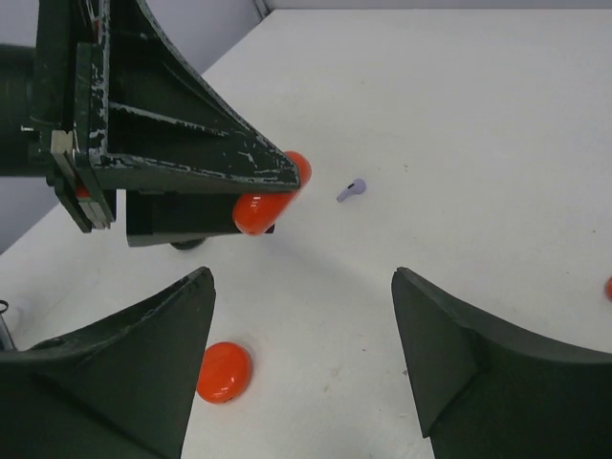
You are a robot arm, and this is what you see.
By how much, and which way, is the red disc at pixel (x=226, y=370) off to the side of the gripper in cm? left 6.4 cm
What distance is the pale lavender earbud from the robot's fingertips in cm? around 24.4 cm
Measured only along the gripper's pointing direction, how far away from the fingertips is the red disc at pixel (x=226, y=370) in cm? around 2.2 cm
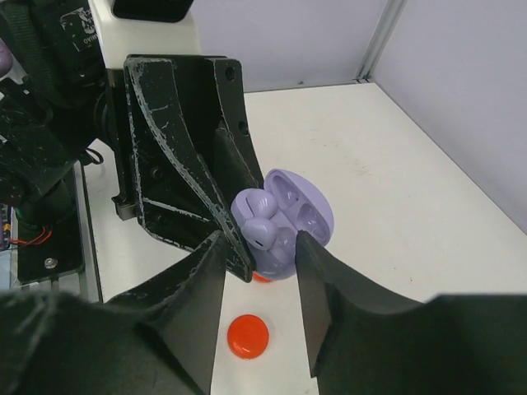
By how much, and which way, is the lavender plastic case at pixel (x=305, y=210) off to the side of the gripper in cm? right 2.1 cm
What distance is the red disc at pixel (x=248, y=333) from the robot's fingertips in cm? around 26.0 cm
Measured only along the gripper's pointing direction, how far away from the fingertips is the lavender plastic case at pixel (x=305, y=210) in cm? around 1.4 cm
